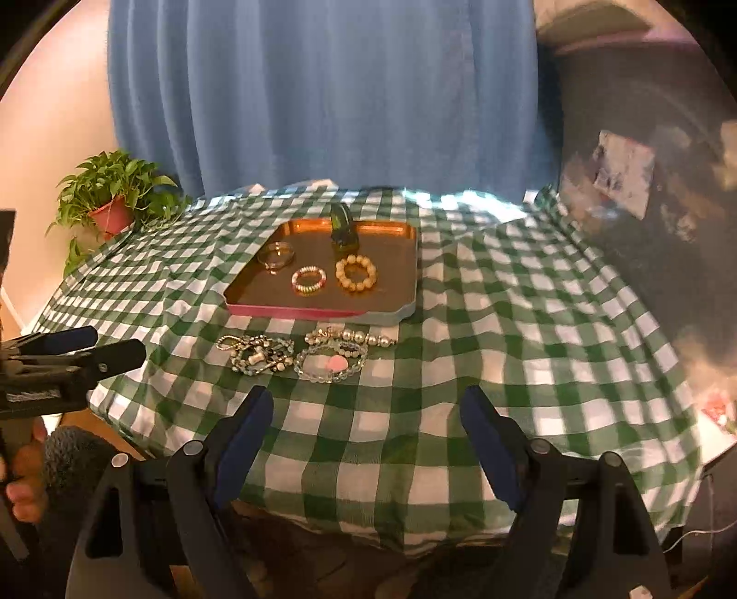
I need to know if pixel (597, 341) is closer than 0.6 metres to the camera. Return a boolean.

true

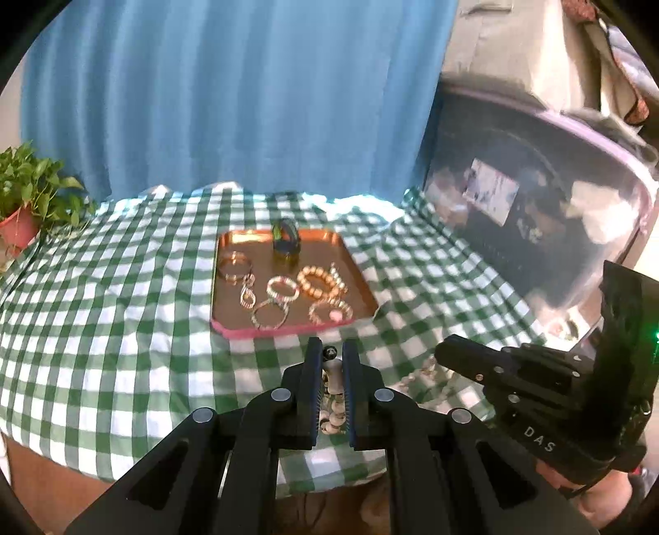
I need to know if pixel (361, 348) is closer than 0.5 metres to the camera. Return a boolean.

true

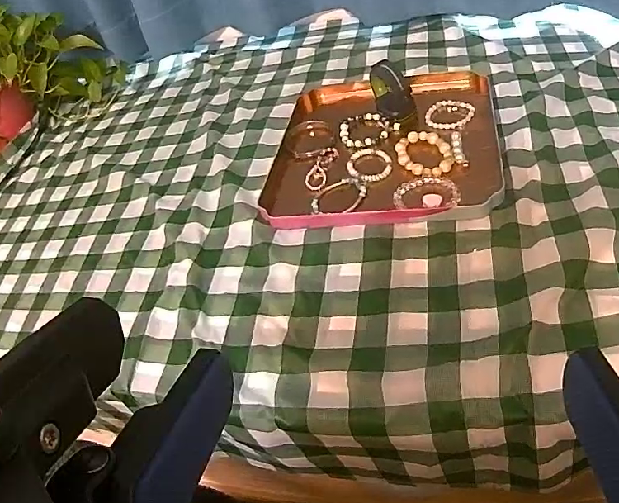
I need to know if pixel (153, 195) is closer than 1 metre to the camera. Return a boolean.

true

